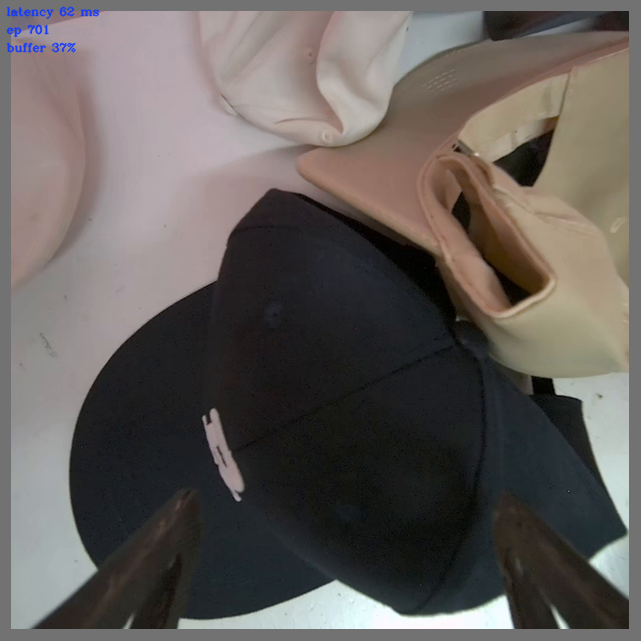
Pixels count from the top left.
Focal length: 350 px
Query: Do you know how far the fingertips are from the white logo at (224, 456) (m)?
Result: 0.048m
